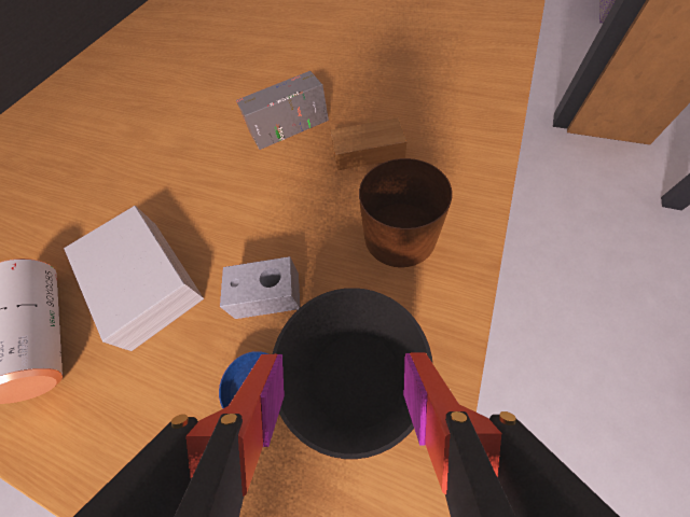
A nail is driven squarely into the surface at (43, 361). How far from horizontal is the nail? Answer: 15 deg
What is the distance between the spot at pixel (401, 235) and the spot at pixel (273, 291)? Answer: 12.5 cm
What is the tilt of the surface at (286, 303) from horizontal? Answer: 90 deg
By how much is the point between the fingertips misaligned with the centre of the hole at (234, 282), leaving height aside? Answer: 15.1 cm
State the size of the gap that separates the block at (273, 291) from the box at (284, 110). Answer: 19.9 cm
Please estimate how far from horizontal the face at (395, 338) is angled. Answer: 78 deg
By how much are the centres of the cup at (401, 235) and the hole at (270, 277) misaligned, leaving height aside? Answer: 14.1 cm
